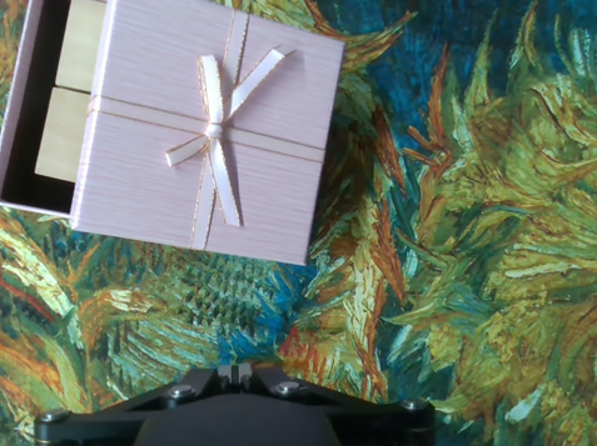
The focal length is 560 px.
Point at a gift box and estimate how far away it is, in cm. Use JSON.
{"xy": [207, 104], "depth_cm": 34.4}
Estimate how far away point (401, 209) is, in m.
0.43
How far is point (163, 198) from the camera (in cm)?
34.0
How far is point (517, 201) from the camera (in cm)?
42.7
